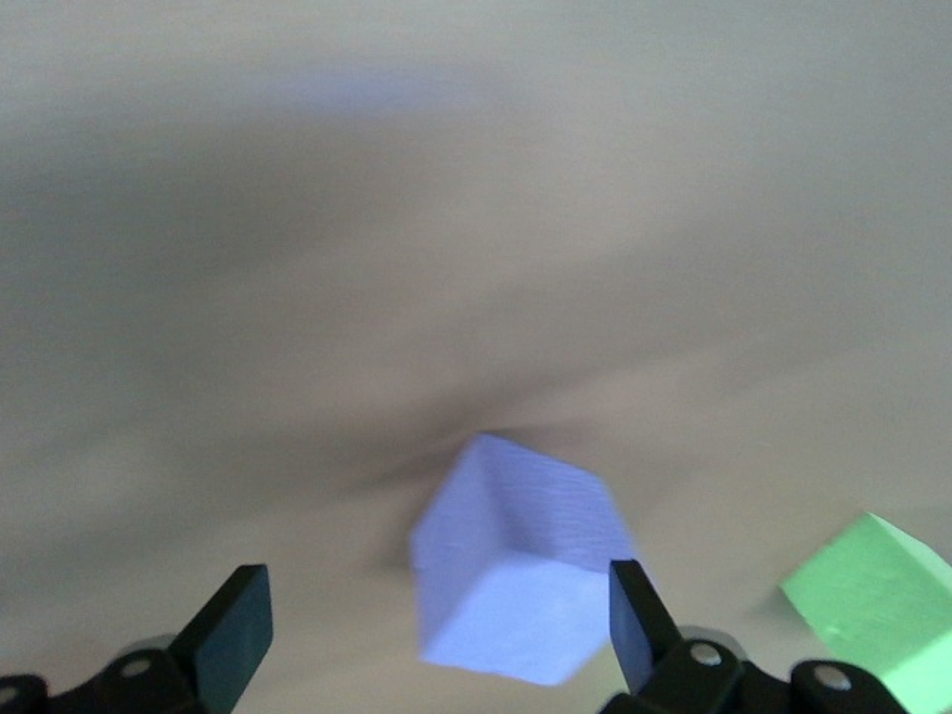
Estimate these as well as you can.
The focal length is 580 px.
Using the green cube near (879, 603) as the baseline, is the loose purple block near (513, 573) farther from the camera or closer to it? Closer.
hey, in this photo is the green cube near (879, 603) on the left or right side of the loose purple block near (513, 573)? Right.
